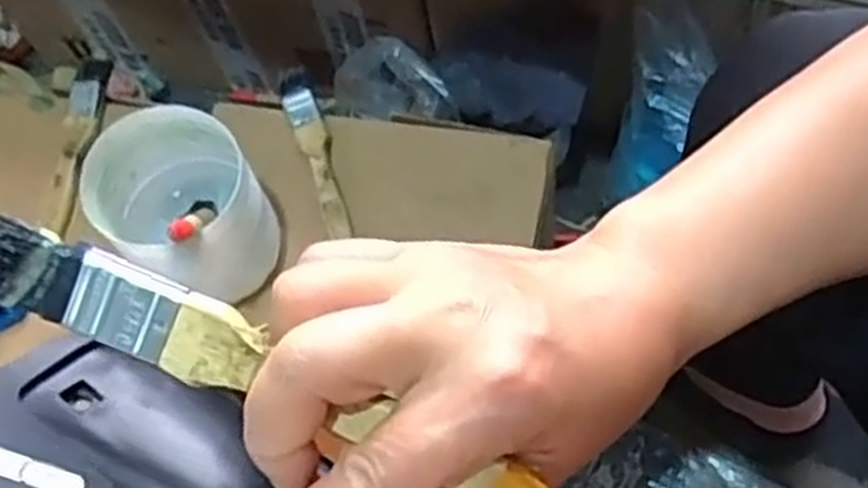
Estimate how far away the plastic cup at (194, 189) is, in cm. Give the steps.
Edge pixels: (86, 156), (282, 247)
Real size: about 13.7 cm
Size in pixels = sqrt((282 - 86)^2 + (247 - 156)^2) = 216 px
Focal length: about 910 px
Depth = focal length * real size / size in pixels = 910 * 13.7 / 216 = 57.7 cm
